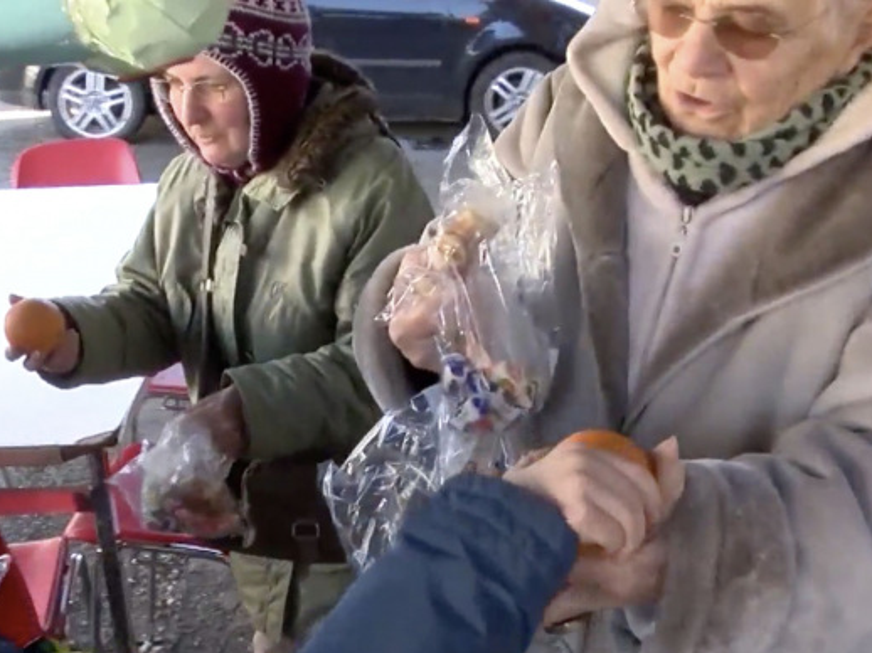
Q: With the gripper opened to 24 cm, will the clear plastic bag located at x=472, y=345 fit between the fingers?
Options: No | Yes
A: Yes
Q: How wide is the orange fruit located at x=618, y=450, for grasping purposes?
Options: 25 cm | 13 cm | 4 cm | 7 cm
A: 7 cm
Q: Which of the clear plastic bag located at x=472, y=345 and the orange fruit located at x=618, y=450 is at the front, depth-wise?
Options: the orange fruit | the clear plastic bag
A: the orange fruit
